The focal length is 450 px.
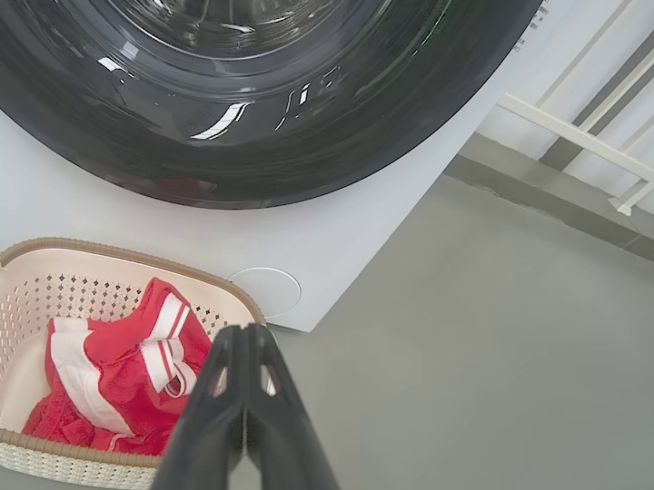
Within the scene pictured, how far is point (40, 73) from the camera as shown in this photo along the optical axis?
0.327 m

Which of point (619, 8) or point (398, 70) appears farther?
point (619, 8)

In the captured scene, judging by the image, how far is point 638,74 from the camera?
140.0 centimetres

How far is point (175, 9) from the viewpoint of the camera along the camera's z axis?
0.371 m

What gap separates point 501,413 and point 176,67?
0.697 metres

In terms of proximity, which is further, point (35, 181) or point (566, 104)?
point (566, 104)

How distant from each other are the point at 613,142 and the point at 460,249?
0.796m

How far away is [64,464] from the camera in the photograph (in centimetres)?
31.5

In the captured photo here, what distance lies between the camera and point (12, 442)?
28.7 cm

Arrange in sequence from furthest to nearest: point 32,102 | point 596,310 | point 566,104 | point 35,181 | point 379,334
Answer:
1. point 566,104
2. point 596,310
3. point 379,334
4. point 35,181
5. point 32,102

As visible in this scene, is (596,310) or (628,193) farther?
(628,193)

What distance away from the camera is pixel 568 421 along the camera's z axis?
821 millimetres

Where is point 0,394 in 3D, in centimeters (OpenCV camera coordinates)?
(-31.9, 14.8, 38.1)

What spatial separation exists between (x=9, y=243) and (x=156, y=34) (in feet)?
1.033

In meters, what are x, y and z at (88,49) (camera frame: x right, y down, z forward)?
(-0.194, -0.162, 0.342)

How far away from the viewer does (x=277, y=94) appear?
0.400 metres

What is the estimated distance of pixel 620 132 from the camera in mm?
1508

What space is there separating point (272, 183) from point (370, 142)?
92 millimetres

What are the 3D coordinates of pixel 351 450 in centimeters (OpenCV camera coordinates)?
(3.0, 26.2, 56.8)

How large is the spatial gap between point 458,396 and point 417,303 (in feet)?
0.602

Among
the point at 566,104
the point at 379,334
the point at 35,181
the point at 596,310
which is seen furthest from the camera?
the point at 566,104

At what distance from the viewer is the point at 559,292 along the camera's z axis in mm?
1139

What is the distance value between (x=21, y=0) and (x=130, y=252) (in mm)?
250
